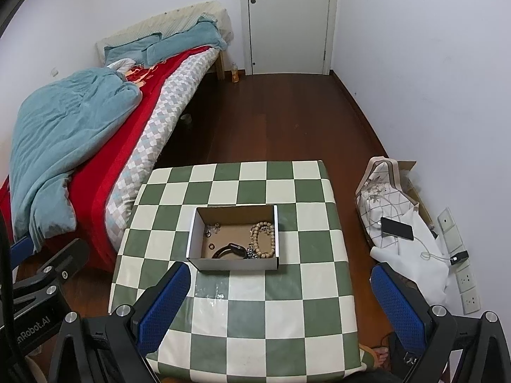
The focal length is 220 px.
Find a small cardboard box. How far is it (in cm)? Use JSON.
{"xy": [235, 220], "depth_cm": 49.4}
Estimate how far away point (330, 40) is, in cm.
177.9
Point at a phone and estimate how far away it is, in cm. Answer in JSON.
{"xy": [390, 227], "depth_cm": 77.0}
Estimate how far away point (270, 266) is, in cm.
43.0
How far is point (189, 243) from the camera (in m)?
0.40
